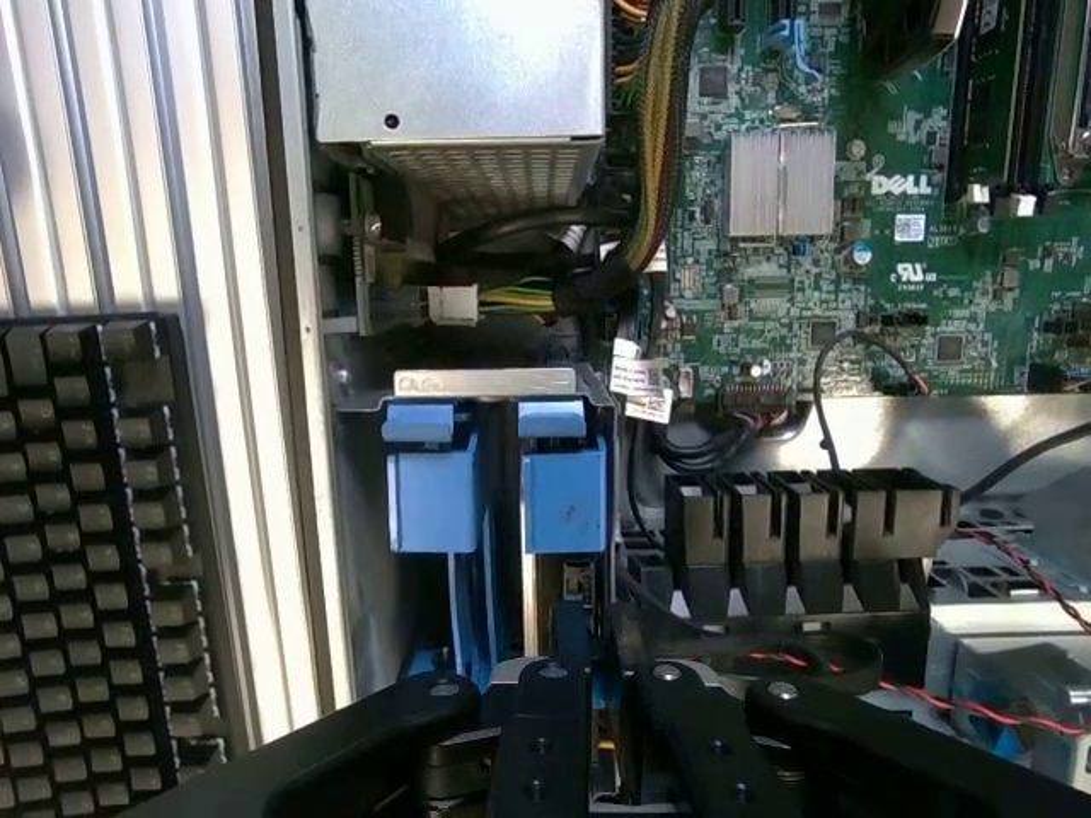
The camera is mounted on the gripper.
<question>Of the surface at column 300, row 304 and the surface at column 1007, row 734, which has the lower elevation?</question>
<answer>the surface at column 1007, row 734</answer>
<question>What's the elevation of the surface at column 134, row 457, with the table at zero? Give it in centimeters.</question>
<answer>3.8 centimetres</answer>
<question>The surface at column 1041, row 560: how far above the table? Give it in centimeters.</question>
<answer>5.8 centimetres</answer>
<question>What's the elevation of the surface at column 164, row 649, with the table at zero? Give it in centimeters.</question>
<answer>3.9 centimetres</answer>
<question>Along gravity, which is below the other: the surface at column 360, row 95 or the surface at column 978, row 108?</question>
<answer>the surface at column 978, row 108</answer>
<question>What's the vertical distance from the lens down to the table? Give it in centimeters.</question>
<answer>31.8 centimetres</answer>
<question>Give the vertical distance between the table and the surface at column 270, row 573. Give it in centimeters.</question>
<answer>0.0 centimetres</answer>
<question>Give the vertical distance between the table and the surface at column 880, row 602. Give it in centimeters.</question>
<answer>9.3 centimetres</answer>
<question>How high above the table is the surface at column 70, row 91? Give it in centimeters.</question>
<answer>0.0 centimetres</answer>
